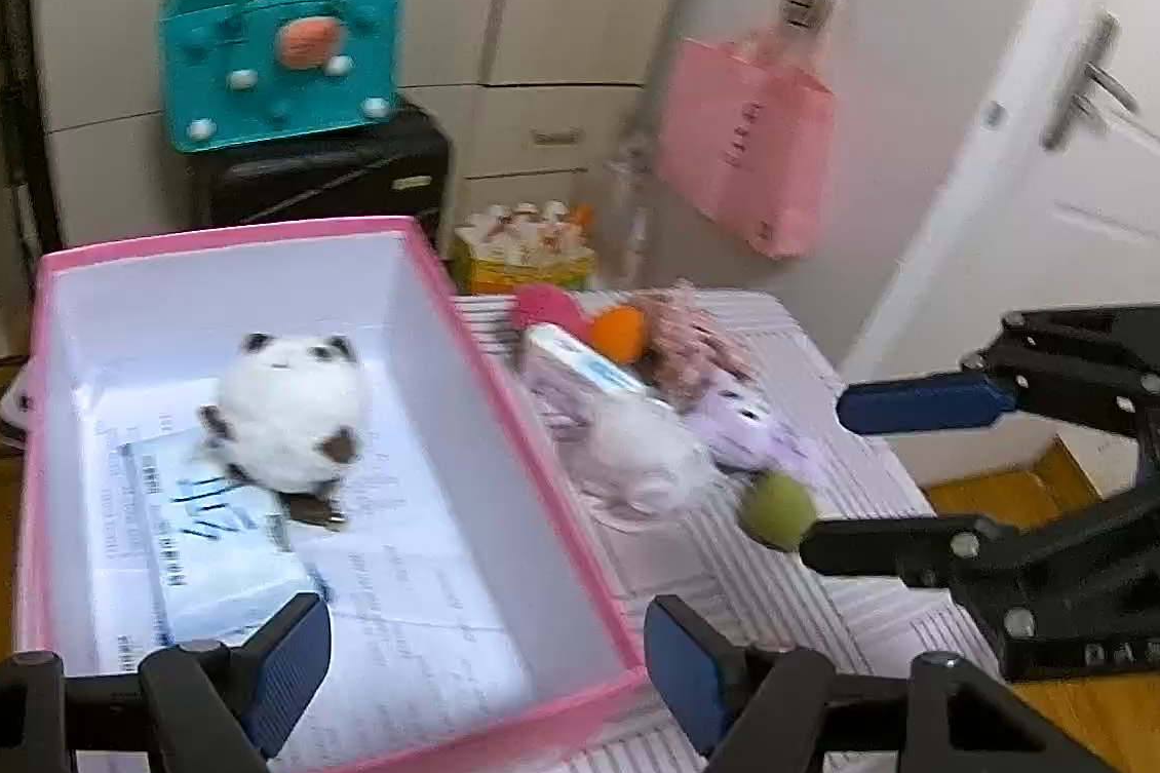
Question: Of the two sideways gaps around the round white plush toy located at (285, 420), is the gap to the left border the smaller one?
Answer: yes

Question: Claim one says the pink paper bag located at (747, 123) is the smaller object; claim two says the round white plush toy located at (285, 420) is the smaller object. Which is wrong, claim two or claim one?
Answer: claim one

